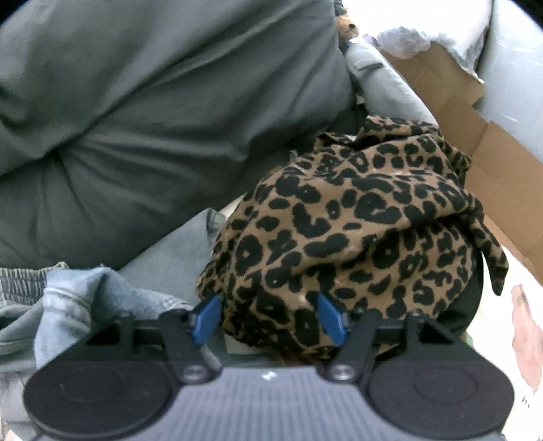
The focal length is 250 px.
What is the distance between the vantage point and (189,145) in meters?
0.239

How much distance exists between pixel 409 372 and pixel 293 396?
0.103 feet

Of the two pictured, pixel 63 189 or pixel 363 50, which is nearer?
pixel 63 189

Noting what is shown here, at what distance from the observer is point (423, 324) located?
8.2 centimetres

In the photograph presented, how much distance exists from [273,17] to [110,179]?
0.240 metres

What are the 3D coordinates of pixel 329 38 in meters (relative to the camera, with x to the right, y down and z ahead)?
(0.077, -0.259, 0.254)

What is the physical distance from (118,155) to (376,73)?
1.159 feet

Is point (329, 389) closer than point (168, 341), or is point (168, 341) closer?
point (329, 389)

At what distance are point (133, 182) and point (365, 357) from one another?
9.86 inches

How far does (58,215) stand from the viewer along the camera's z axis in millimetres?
191

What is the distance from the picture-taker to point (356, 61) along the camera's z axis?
297mm

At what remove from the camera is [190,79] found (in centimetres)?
20.2

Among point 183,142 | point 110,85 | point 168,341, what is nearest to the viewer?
point 168,341

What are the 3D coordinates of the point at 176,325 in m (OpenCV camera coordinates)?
(-0.035, 0.033, 0.085)

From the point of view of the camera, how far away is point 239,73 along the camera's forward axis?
0.727 ft

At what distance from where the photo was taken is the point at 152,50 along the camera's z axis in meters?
0.166

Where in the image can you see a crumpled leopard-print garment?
[356, 231]

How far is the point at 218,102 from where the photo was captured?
228 millimetres

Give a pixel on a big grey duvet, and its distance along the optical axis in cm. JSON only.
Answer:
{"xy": [153, 102], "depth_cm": 19.8}
